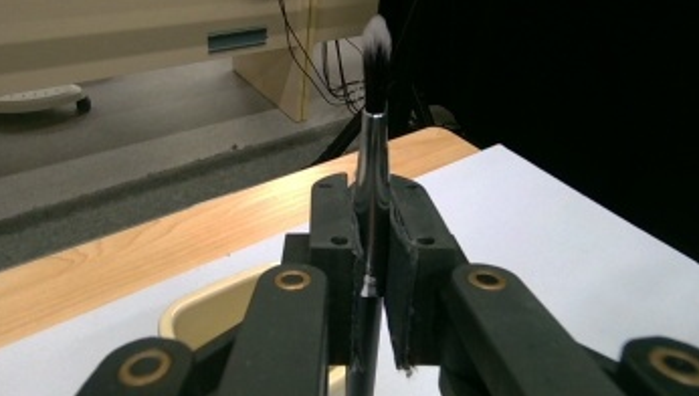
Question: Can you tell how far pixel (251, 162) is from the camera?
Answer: I'd say 154.4 centimetres.

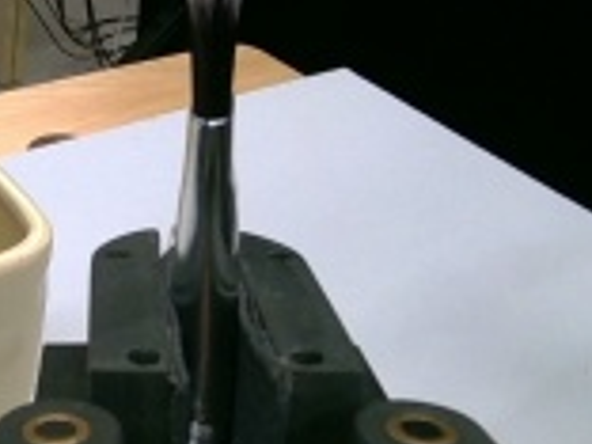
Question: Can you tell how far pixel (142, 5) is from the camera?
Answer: I'd say 155.7 centimetres.

